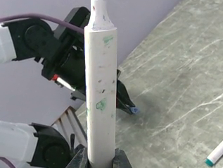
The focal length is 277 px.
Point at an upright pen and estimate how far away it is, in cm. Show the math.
Pixel: (99, 96)
Opposite edges: (86, 91), (116, 91)
Span in pixels = 116 - 86 = 30 px
Real span ~ 1.3 cm
Depth = focal length * real span / span in pixels = 277 * 1.3 / 30 = 12.0 cm
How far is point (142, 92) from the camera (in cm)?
62.4
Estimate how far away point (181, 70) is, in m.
0.575
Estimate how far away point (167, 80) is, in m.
0.590
